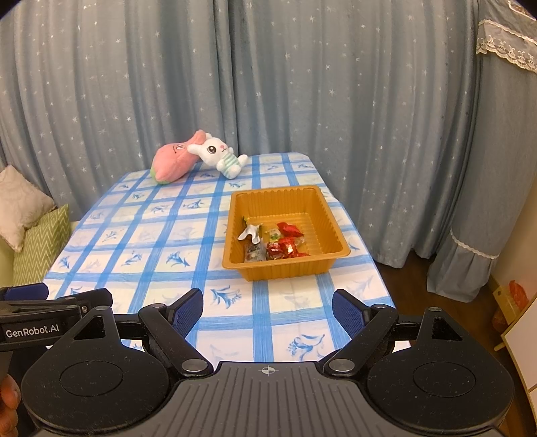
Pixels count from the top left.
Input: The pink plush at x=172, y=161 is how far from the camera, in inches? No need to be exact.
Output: Roughly 30 in.
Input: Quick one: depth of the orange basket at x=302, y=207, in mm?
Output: Roughly 616 mm.
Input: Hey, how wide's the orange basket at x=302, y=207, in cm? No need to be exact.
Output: Roughly 21 cm.
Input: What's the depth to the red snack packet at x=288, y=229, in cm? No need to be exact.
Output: Roughly 53 cm.
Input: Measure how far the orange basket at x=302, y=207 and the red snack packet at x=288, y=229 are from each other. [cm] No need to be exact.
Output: Roughly 12 cm.
